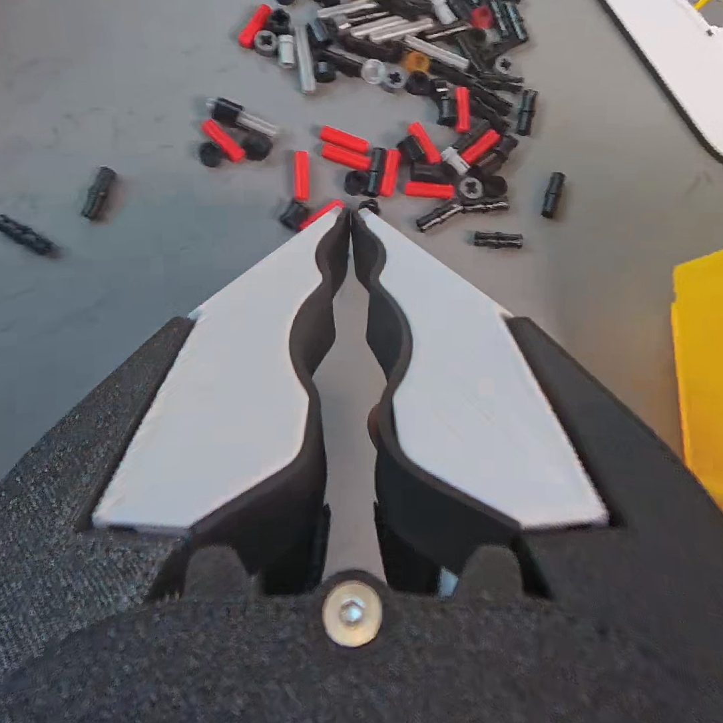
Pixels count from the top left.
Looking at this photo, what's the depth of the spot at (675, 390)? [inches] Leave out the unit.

7.4

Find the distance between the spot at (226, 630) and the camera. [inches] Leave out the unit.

2.2

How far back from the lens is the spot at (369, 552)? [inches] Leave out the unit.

6.7

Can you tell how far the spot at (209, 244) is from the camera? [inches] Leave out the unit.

6.4

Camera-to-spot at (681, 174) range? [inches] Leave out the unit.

7.5

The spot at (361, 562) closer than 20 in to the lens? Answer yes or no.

yes

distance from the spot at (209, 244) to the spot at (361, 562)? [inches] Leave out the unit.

4.2

